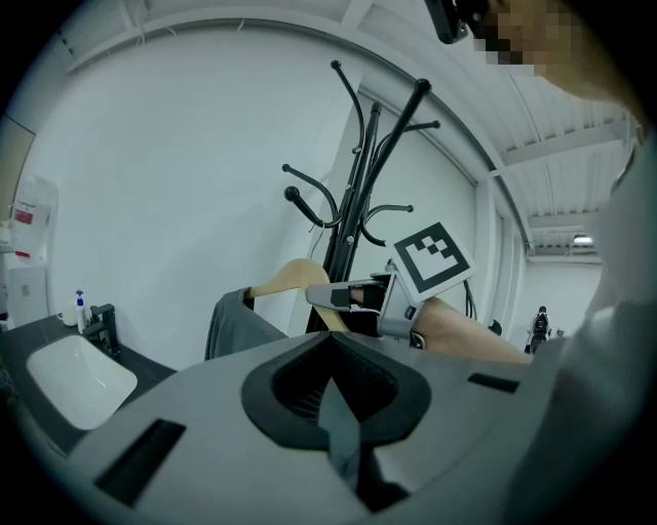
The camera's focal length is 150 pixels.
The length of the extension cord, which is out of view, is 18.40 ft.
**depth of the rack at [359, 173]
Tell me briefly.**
The rack at [359, 173] is at a depth of 10.9 inches.

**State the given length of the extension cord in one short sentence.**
The extension cord is 18.40 ft long.

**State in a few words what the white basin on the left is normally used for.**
Washing hands

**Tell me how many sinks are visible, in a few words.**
One sink

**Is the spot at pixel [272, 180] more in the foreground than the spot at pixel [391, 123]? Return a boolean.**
true

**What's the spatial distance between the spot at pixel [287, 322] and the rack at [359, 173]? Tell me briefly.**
The Euclidean distance from the spot at pixel [287, 322] to the rack at [359, 173] measures 19.9 inches.

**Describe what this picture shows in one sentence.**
A fisheye view from a gripper shows a person beside a black coat stand, with a grey garment on a wooden hanger and a white sink in a dark counter to the left.

